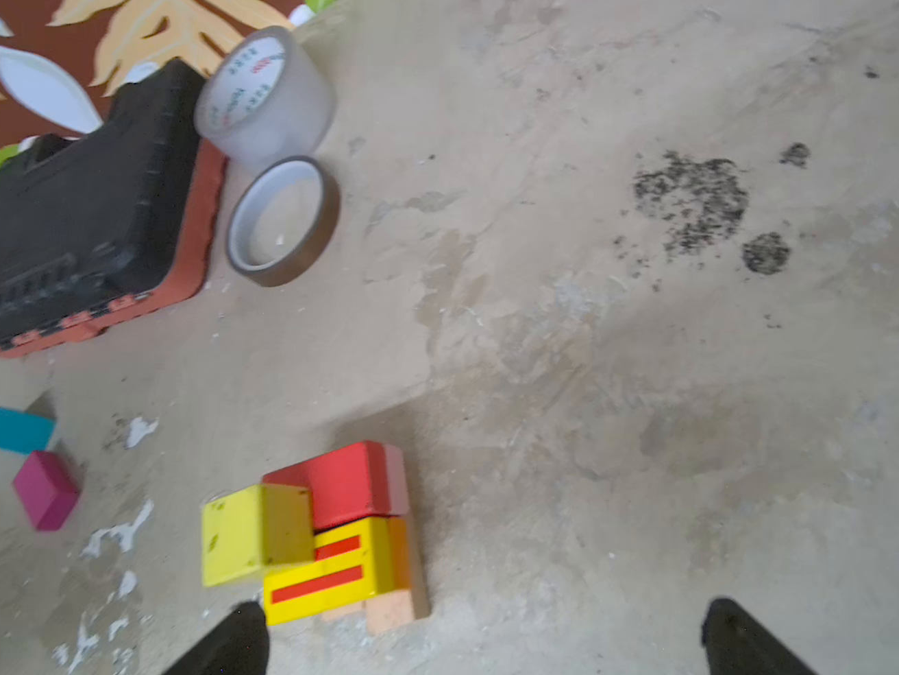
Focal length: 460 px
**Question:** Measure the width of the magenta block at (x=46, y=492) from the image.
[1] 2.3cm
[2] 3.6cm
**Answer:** 2

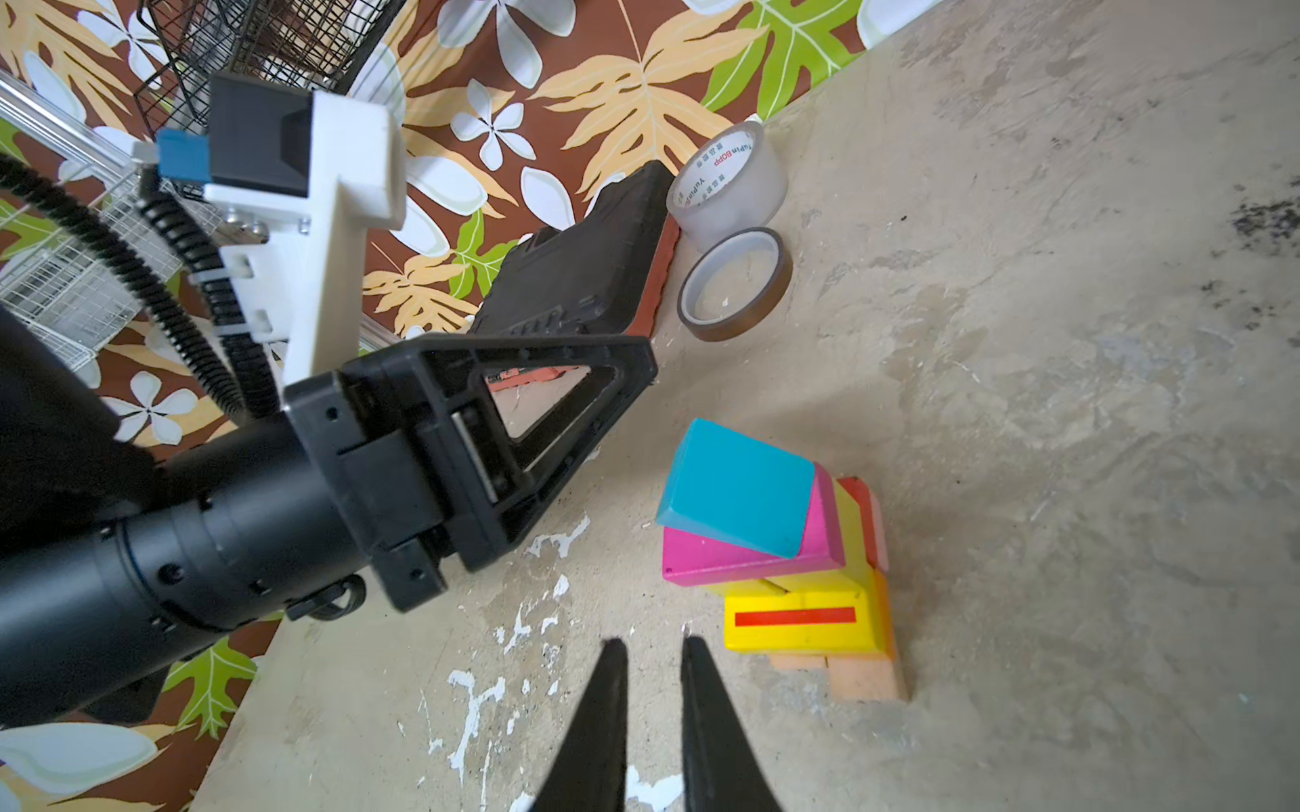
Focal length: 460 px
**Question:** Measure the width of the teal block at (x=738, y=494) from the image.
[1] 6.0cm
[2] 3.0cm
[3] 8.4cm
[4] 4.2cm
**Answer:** 2

